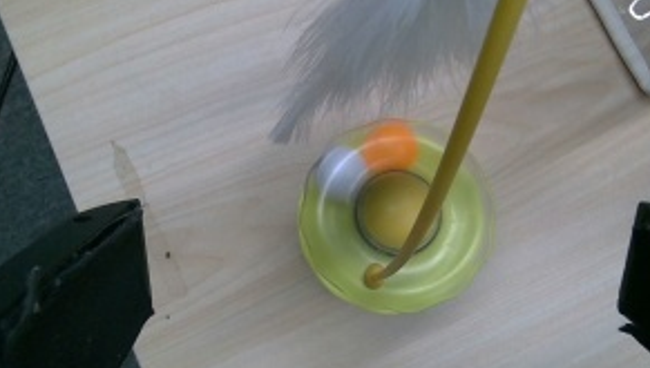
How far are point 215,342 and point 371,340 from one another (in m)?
0.08

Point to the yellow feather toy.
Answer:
(443, 181)

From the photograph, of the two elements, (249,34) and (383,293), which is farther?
(249,34)

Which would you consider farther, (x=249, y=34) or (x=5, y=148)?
(x=5, y=148)

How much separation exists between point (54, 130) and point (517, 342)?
273 millimetres

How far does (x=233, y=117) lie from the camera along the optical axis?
266 mm

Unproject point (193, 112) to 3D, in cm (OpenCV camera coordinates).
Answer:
(-7.1, -3.9, 26.5)

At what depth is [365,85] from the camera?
0.27 meters

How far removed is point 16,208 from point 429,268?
888mm

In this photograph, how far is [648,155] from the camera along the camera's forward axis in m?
0.27

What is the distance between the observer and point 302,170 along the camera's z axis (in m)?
0.26

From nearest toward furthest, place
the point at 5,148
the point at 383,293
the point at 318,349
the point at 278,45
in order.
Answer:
the point at 383,293
the point at 318,349
the point at 278,45
the point at 5,148

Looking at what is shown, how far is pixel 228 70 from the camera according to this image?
0.27m

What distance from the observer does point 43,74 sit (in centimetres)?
26.5

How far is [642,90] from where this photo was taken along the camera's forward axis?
0.28 m

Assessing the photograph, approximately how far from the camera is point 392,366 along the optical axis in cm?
25.1

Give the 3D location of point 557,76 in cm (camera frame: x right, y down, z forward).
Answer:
(13.4, -6.2, 27.6)

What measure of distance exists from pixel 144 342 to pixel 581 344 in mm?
233
